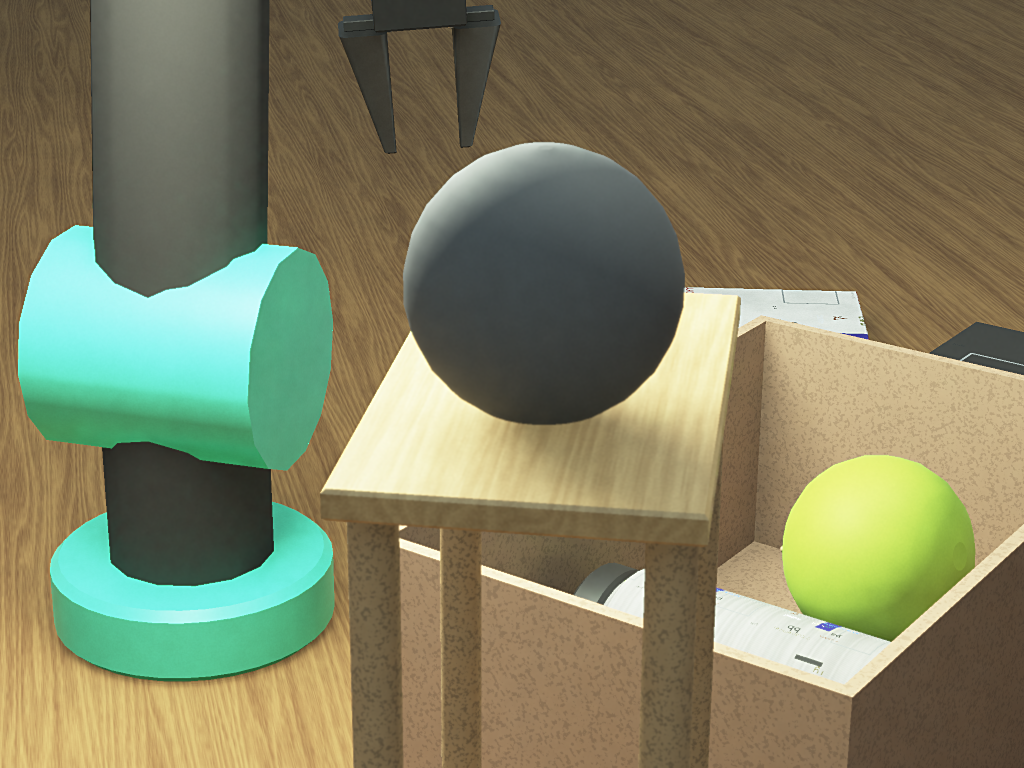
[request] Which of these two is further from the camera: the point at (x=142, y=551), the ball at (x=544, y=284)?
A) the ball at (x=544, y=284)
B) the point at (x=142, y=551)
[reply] B
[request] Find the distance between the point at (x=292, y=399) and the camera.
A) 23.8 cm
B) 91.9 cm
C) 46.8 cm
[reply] B
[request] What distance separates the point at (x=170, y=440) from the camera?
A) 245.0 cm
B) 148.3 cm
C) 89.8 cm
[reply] C
